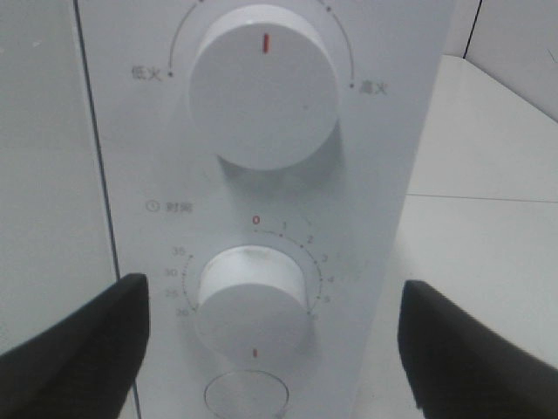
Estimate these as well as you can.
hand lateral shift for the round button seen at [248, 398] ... 1.2 centimetres to the left
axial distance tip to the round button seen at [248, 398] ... 3.8 centimetres
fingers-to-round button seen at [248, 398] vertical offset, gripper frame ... 7.1 centimetres down
